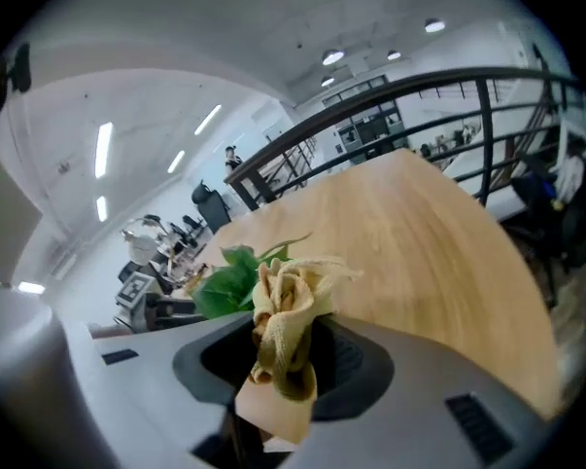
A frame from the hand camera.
- So how far away from us is the spot at [254, 262] in this picture?
A. 0.7ft B. 1.0ft C. 0.5ft D. 1.6ft
- A
- How far does the camera sit from the spot at [279, 115]?
A. 7.9ft B. 3.1ft C. 12.6ft D. 4.9ft
- C
- How far off is the spot at [305, 104] from whoever took this picture?
A. 32.1ft B. 16.8ft C. 8.7ft D. 4.6ft
- B
- For the log: distance between the spot at [277, 227] and the spot at [305, 104]?
A. 23.5ft B. 7.5ft C. 13.3ft
- A
- How much farther than the spot at [315, 239] is the spot at [230, 107] from the camera?
A. 41.3ft B. 10.4ft C. 20.7ft
- B
- 4ft — is the spot at [277, 227] closer than that to the camera?
A. Yes B. No
- A
- What distance separates the spot at [279, 115] from the spot at [254, 262]?
A. 17.1ft B. 11.5ft
- A
